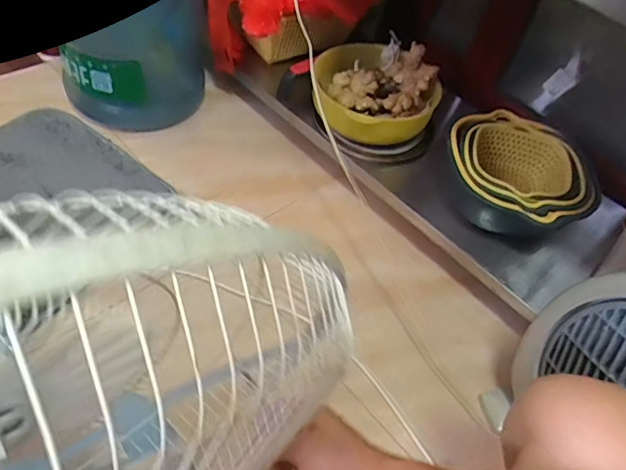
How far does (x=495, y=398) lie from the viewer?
0.69 metres

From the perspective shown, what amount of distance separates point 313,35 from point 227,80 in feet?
0.75

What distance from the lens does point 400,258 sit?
858 mm

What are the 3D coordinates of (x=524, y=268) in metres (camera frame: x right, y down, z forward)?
(0.331, 0.052, 0.773)

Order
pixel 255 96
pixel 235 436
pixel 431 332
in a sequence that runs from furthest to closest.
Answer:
pixel 255 96
pixel 431 332
pixel 235 436

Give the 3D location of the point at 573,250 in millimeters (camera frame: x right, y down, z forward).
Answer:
(417, 26, 792)

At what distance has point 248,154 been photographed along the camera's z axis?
3.172 feet

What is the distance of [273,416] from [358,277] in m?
0.60

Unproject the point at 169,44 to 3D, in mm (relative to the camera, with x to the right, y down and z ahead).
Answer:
(-253, -335, 868)

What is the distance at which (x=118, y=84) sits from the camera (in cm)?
86.4

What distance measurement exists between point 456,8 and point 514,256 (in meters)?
0.57

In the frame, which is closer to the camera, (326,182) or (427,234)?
(427,234)

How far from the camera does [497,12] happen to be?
962 millimetres

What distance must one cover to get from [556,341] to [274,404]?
46.0 centimetres

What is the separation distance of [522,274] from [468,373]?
178 millimetres

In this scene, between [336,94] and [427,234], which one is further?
[336,94]

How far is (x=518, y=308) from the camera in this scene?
74.1 cm

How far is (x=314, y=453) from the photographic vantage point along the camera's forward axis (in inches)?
15.26

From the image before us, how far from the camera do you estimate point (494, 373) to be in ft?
2.46

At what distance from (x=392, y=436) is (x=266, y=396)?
0.46m

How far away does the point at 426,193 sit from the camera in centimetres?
92.6

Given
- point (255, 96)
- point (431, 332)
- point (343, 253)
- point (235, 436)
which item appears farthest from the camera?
point (255, 96)
